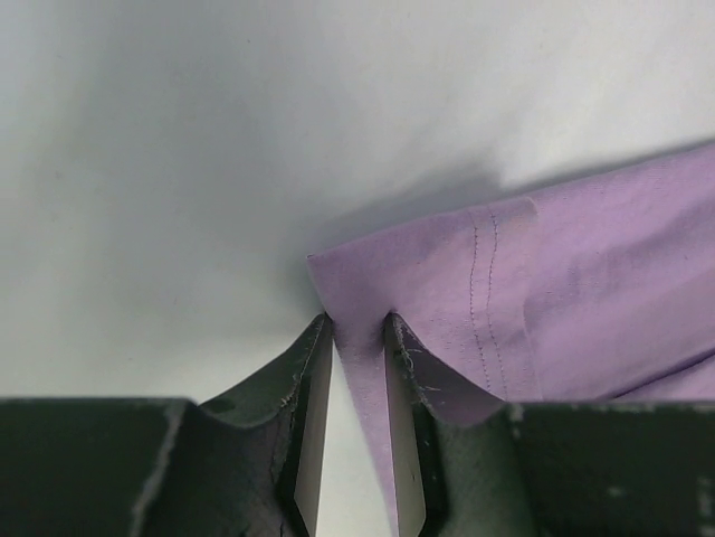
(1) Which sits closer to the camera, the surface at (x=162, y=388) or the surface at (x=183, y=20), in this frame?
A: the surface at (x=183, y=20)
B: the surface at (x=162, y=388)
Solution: A
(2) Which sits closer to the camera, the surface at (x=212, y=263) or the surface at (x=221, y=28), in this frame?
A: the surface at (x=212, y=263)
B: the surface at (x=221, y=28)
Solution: B
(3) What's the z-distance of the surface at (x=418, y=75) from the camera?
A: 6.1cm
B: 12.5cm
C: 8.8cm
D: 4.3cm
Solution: B
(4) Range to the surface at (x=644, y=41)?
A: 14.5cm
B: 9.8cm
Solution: A
